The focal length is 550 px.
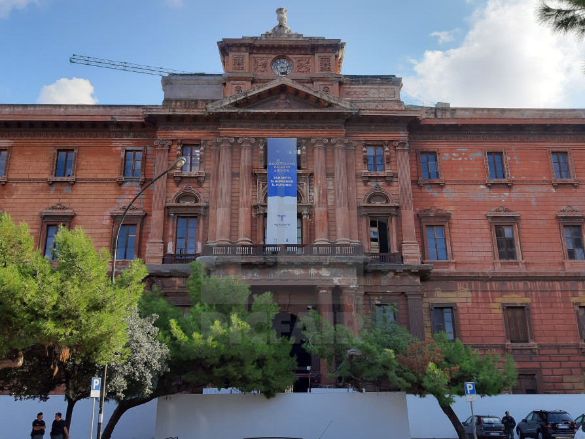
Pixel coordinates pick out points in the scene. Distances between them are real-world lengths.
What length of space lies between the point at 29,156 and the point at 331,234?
18.5 m

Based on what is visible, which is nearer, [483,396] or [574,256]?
[483,396]

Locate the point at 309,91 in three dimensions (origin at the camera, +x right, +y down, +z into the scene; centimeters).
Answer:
(100, -739, 3177)

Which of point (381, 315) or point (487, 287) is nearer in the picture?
point (381, 315)

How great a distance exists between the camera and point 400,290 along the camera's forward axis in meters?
30.0

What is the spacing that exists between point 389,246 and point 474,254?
201 inches

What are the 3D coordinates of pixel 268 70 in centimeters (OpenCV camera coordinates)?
(-148, -923, 3386)

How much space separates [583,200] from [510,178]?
4506 mm

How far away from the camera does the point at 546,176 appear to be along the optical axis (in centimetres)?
3348

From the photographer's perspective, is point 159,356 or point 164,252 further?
point 164,252

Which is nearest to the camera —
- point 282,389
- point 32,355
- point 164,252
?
point 32,355

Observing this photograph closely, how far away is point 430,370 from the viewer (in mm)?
19407

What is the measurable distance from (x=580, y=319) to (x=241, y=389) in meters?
21.2

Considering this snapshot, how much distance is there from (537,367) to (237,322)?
18863 mm

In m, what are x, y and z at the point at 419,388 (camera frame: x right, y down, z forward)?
(4.66, 6.22, 20.52)

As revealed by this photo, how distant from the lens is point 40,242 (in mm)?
30784

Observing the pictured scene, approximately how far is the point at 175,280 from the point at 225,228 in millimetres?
3919

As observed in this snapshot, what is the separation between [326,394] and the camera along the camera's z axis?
21.0 metres

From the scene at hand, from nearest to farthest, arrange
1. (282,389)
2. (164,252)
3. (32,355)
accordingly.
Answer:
(32,355), (282,389), (164,252)

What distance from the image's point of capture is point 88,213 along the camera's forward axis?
3157 cm

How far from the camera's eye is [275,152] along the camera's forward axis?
31.4 meters

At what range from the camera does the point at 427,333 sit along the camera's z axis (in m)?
30.1

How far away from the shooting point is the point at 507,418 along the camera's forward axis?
905 inches
